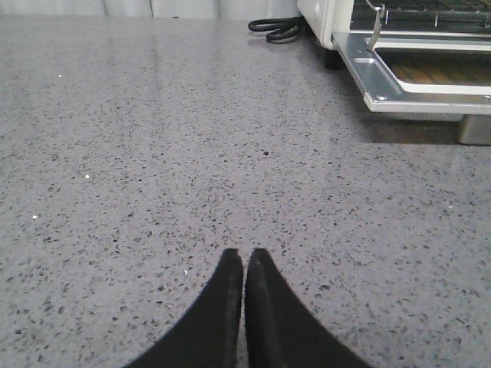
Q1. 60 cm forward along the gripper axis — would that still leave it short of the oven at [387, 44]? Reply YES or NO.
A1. NO.

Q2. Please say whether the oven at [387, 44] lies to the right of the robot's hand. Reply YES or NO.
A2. YES.

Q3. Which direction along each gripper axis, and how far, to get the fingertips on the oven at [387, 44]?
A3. 13.9 cm to the right, 5.6 cm up and 28.2 cm forward.

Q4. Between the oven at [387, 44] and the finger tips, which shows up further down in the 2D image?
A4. The finger tips.

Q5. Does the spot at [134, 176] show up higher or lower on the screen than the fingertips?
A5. Higher.

